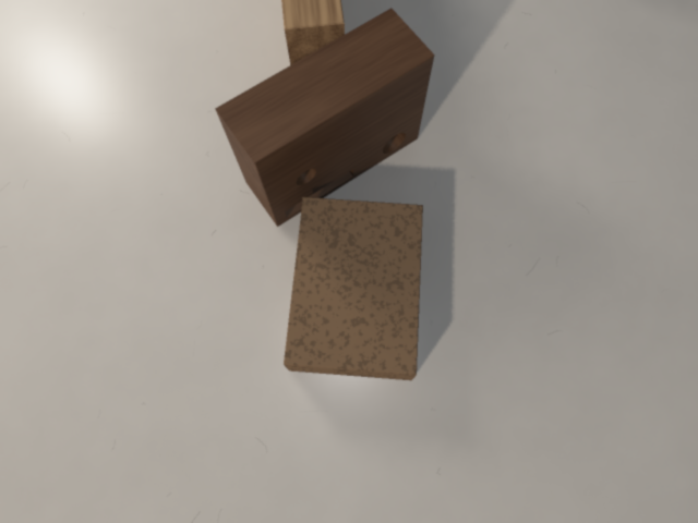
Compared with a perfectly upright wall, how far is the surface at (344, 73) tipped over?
90 deg

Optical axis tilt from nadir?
19 deg

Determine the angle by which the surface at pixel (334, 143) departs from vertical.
0 deg

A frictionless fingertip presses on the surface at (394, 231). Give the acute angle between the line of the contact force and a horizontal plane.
90 deg

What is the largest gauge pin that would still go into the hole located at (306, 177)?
1.7cm

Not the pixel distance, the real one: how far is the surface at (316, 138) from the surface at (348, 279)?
9.8cm

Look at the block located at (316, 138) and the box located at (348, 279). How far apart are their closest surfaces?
0.5cm

